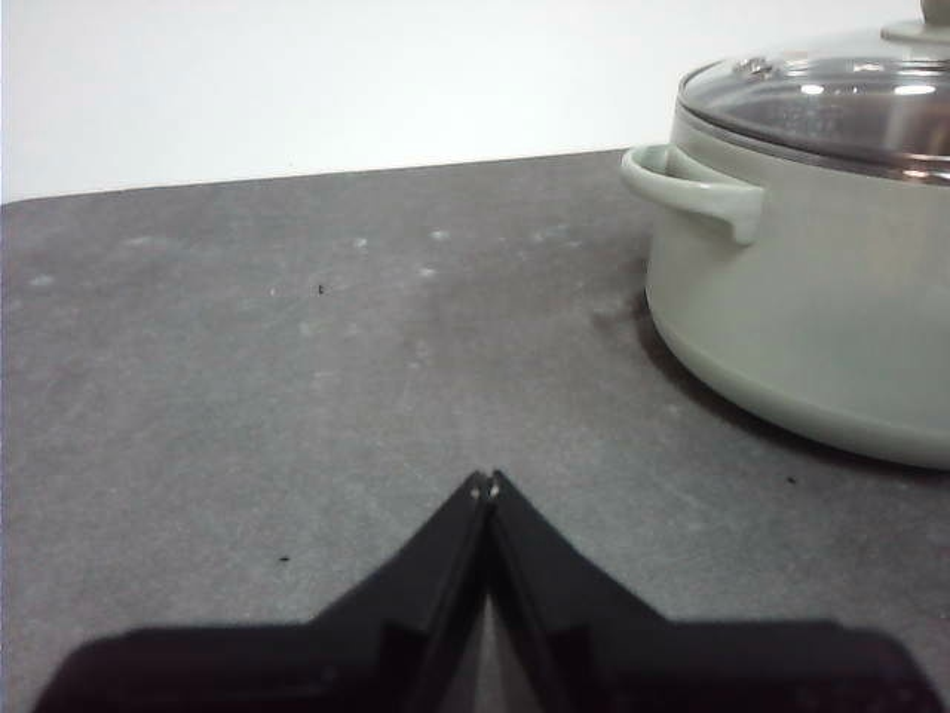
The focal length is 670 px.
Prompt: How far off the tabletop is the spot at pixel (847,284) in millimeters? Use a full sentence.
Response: Relative to the tabletop, the height of the spot at pixel (847,284) is 94 mm.

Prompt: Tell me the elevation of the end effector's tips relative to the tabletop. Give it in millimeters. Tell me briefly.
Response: The tool tip's height over the tabletop is 116 mm.

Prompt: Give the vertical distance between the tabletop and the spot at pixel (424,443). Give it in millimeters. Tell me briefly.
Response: The spot at pixel (424,443) is 0 mm above the tabletop.

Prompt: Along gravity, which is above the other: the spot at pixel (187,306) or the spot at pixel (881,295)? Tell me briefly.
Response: The one that's higher is the spot at pixel (881,295).

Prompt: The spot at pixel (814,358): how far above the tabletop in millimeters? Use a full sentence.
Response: Measured up from the tabletop, the spot at pixel (814,358) is at 60 mm.

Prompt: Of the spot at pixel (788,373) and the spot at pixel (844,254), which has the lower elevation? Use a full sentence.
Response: Of the spot at pixel (788,373) and the spot at pixel (844,254), the spot at pixel (788,373) is lower.

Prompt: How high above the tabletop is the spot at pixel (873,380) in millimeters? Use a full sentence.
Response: Relative to the tabletop, the height of the spot at pixel (873,380) is 58 mm.

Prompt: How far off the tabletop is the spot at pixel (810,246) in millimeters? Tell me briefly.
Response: The spot at pixel (810,246) is 104 mm above the tabletop.

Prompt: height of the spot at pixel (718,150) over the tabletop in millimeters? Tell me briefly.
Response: The spot at pixel (718,150) is 129 mm above the tabletop.

